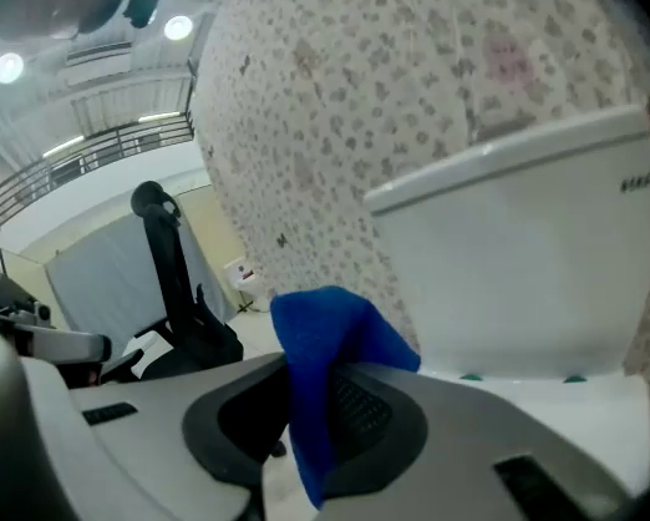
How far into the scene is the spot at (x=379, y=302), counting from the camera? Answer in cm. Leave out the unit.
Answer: 60.0
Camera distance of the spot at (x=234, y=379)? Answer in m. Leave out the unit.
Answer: 0.063
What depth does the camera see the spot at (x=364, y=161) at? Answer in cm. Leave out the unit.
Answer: 41.8
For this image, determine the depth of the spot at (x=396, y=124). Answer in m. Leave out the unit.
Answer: 0.333
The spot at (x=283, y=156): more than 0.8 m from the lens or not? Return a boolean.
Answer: False
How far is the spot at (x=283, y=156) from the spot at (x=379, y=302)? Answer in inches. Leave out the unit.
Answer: 22.8
